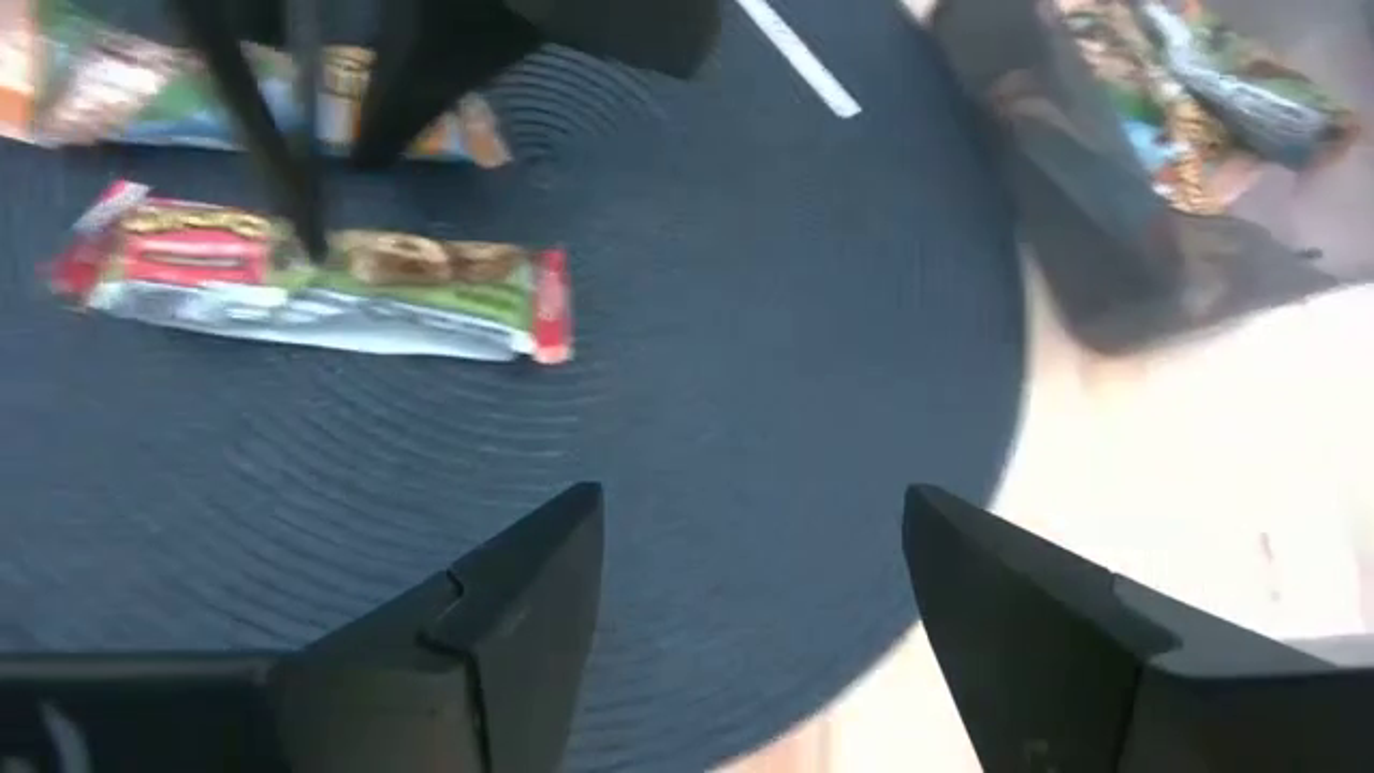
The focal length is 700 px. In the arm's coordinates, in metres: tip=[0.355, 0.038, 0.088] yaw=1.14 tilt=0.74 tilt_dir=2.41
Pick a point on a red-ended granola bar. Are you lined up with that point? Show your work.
Red-ended granola bar: at (323, 290)
Spot straight below the gripper: (633, 571)
Offset right in the picture ≈ -0.091 m
Offset up in the picture ≈ 0.071 m
Picture right, in the arm's axes = (cos(yaw), sin(yaw)) = (cos(1.14), sin(1.14)) = (0.418, 0.909)
Picture up, in the arm's axes = (-sin(yaw), cos(yaw)) = (-0.909, 0.418)
Move = offset right * picture right + offset up * picture up = -0.091 * (0.418, 0.909) + 0.071 * (-0.909, 0.418) = (-0.103, -0.053) m
Target = tip + move = (0.355, 0.038) + (-0.103, -0.053) = (0.252, -0.015) m
Length of the move = sqrt((-0.103)^2 + (-0.053)^2) = 0.116 m
Lined up (within 0.02 m)? 0.116 >= 0.02, so no
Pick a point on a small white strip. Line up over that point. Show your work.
Small white strip: at (795, 61)
Spot straight below the gripper: (633, 571)
Offset right in the picture ≈ 0.060 m
Offset up in the picture ≈ 0.203 m
Picture right, in the arm's axes = (cos(yaw), sin(yaw)) = (cos(1.14), sin(1.14)) = (0.418, 0.909)
Picture up, in the arm's axes = (-sin(yaw), cos(yaw)) = (-0.909, 0.418)
Move = offset right * picture right + offset up * picture up = 0.060 * (0.418, 0.909) + 0.203 * (-0.909, 0.418) = (-0.159, 0.139) m
Target = tip + move = (0.355, 0.038) + (-0.159, 0.139) = (0.196, 0.177) m
Length of the move = sqrt((-0.159)^2 + 0.139^2) = 0.211 m
Lined up already (within 0.02 m)? 0.211 >= 0.02, so no
